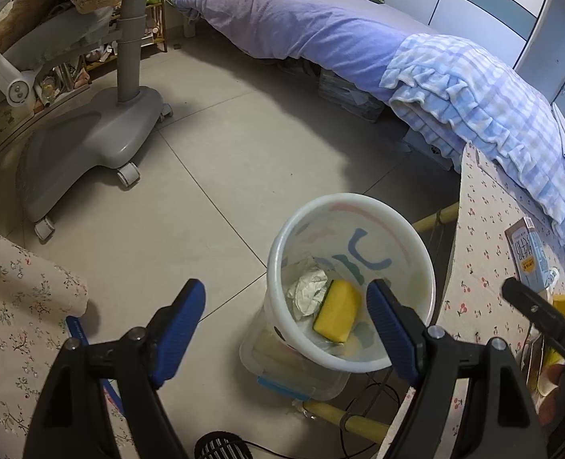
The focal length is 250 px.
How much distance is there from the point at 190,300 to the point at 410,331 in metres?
0.09

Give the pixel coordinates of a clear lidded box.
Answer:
(295, 371)

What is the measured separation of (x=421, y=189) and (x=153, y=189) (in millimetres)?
833

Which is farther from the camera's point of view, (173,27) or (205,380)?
(173,27)

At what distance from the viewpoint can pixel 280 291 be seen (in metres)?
0.20

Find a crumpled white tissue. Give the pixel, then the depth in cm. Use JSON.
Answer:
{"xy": [307, 287], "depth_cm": 34.7}

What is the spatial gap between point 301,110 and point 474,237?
748 mm

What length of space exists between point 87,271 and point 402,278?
2.136 feet

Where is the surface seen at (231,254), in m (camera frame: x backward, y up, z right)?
(-0.542, -0.057, -0.113)

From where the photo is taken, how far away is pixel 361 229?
1.008 feet

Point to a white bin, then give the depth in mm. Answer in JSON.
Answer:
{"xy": [351, 207], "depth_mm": 272}

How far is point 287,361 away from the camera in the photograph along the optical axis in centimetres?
34.0

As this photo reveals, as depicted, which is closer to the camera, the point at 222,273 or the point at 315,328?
the point at 315,328

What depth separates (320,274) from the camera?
0.35 m

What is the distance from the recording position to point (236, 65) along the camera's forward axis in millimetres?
960

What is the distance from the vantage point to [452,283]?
226 mm

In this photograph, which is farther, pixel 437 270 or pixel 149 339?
pixel 437 270

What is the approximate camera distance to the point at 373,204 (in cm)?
26.7

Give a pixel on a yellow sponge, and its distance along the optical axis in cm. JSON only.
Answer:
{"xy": [337, 315], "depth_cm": 34.0}

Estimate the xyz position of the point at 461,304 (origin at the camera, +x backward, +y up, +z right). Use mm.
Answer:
(-216, -88, 203)

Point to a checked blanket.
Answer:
(495, 119)

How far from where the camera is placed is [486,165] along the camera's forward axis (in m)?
0.34

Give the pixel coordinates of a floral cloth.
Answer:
[11, 307]
